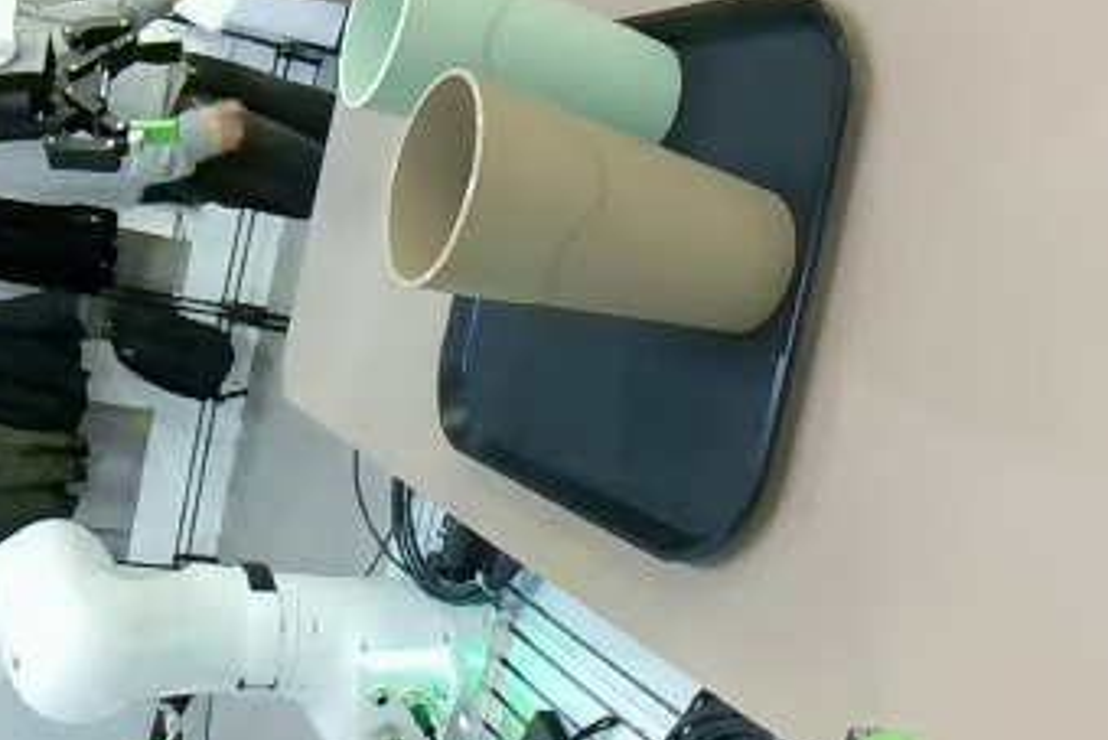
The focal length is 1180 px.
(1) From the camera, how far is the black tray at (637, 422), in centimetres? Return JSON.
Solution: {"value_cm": 58.5}
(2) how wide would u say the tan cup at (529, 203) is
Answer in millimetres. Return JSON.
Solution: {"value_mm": 72}
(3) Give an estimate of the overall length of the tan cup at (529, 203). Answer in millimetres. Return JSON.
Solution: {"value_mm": 169}
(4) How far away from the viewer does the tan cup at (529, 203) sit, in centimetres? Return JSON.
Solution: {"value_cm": 42.3}
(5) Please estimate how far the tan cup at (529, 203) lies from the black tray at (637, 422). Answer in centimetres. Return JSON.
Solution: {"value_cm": 18.9}
